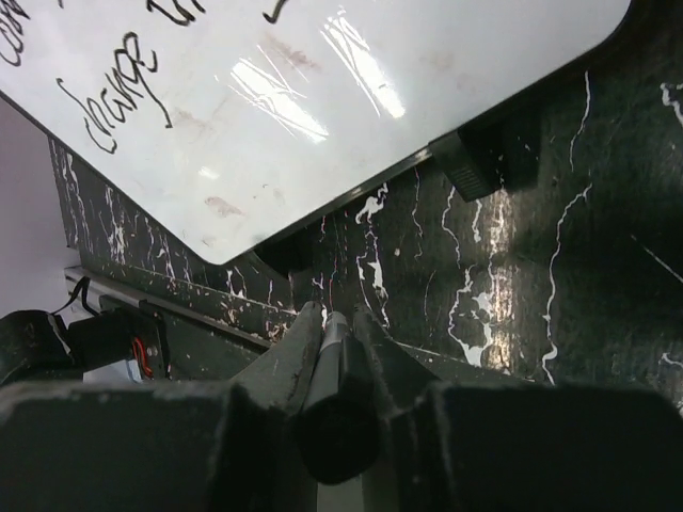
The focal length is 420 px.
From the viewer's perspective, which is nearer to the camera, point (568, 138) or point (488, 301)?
point (568, 138)

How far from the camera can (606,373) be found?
0.168 m

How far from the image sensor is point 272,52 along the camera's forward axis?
168 mm

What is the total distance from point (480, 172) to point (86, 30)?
0.642ft

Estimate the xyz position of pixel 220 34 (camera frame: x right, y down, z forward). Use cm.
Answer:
(-5.2, -9.4, 17.1)

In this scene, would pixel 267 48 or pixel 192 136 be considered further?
pixel 192 136

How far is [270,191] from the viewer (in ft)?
0.756

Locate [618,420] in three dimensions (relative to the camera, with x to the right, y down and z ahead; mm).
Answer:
(21, 12, 32)

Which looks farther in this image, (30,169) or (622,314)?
(30,169)

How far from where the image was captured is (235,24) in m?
0.165

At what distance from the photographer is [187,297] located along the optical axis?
422 mm

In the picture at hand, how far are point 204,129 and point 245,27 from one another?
0.065 metres

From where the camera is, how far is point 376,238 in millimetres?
236

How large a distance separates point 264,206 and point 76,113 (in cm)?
12.7

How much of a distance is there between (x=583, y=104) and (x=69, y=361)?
51.5cm

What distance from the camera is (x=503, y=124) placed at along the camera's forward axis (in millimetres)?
176

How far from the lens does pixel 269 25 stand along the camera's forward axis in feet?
0.526

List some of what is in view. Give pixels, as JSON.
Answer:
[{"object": "slim grey marker", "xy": [334, 342]}]
